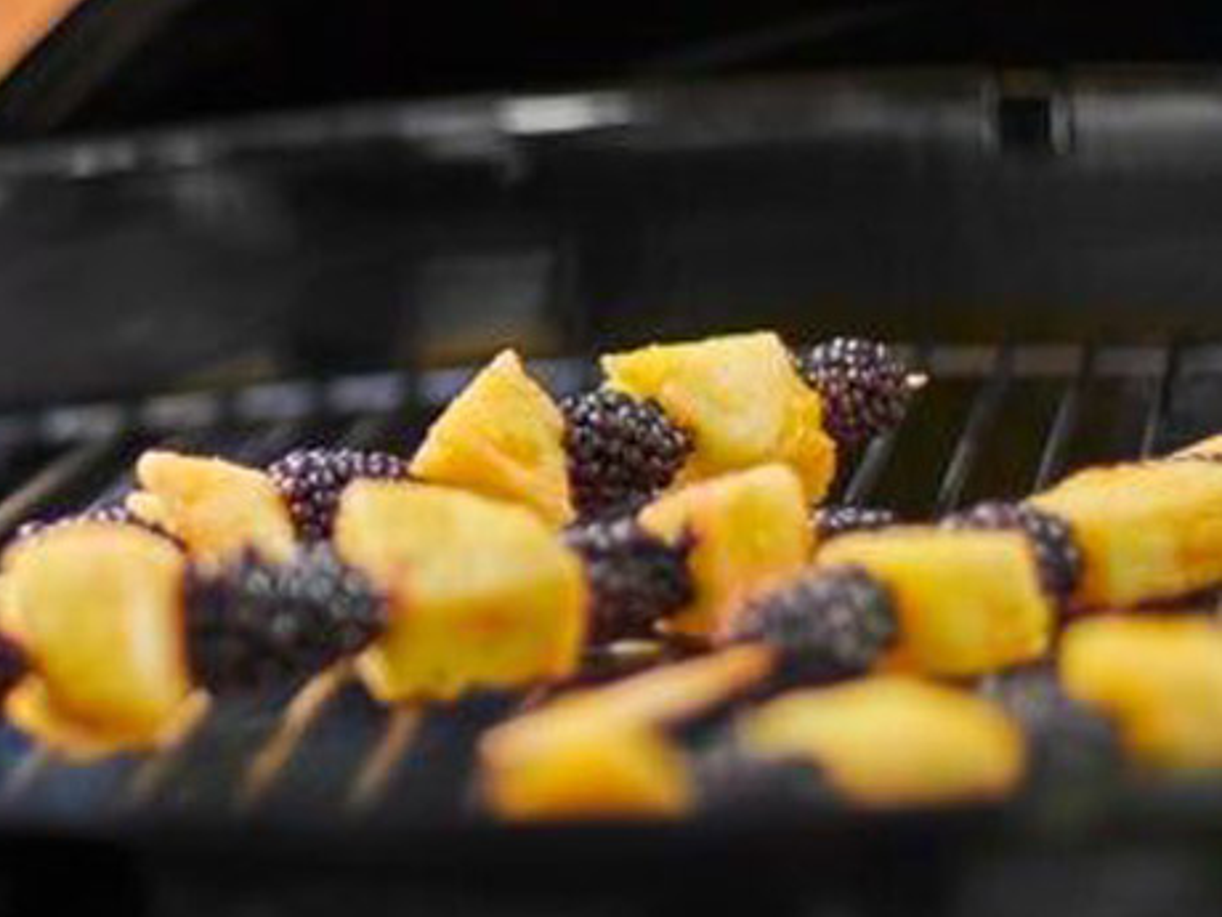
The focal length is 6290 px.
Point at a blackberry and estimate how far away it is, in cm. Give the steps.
Pixel: (277, 617)
Edges: (187, 636), (381, 596)
Size in the image = √((381 − 187)² + (636 − 596)²) = 198 px
Physical size ≈ 2.8 cm
Depth = focal length × physical size ÷ size in the image = 6290 × 2.8 ÷ 198 = 88.9 cm
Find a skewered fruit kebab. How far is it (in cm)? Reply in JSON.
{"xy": [197, 617], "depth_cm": 89.2}
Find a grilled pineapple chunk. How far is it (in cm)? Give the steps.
Pixel: (893, 740)
Edges: (742, 724), (1024, 756)
Size in the image = √((1024 − 742)² + (756 − 724)²) = 284 px
Physical size ≈ 3.6 cm
Depth = focal length × physical size ÷ size in the image = 6290 × 3.6 ÷ 284 = 79.7 cm
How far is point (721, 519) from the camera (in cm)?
93.0
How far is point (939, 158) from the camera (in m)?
1.101
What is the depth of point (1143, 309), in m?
1.102
